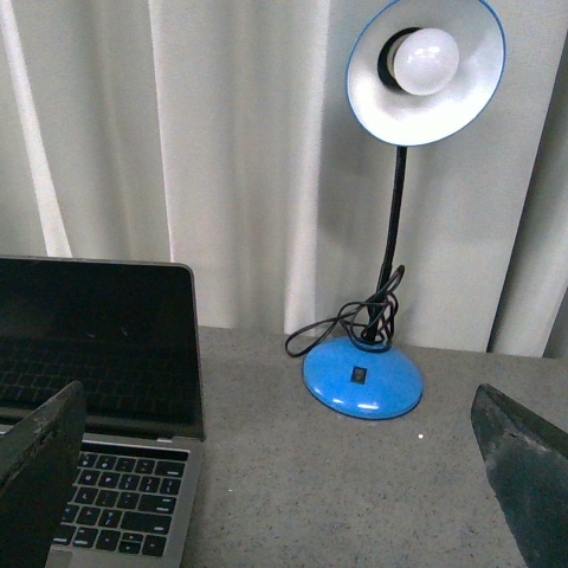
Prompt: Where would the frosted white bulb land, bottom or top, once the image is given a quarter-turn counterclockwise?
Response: top

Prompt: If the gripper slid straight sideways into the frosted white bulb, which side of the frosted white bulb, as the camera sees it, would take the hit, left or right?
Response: left

